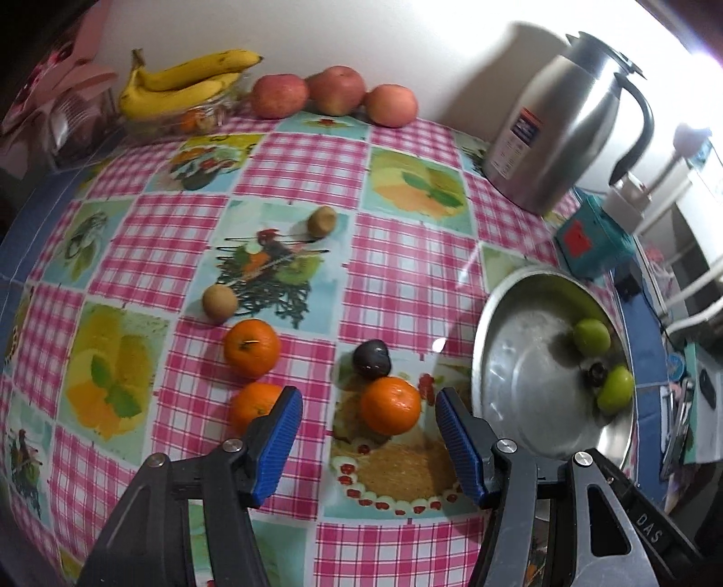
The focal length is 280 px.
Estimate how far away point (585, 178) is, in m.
0.379
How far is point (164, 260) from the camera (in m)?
0.188
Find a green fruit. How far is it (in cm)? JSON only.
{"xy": [591, 337], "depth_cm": 20.7}
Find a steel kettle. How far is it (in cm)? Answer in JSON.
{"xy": [561, 121], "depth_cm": 18.8}
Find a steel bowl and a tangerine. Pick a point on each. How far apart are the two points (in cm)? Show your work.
Steel bowl: at (531, 392), depth ≈ 20.3 cm
Tangerine: at (390, 406), depth ≈ 15.1 cm
Difference across the image ≈ 12.9 cm
Depth difference = 20.3 - 15.1 = 5.2 cm
Distance = √(difference across the image² + depth difference²) = √(12.9² + 5.2²) = 13.9 cm
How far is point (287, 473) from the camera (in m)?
0.150
